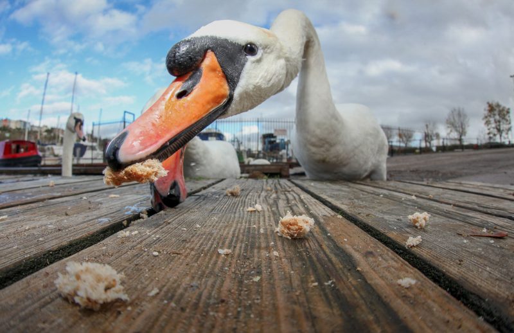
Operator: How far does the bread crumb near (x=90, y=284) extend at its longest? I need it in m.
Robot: 0.03
